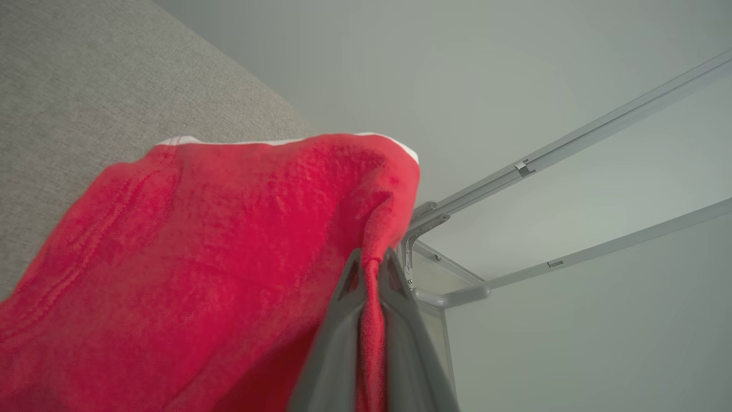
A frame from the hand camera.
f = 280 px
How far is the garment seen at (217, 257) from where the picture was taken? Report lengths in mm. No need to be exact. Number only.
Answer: 131
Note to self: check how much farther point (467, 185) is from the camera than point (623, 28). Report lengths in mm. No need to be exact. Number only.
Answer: 307
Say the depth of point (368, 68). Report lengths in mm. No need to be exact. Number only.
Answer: 533
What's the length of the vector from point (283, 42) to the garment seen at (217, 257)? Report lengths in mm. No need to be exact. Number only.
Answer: 508
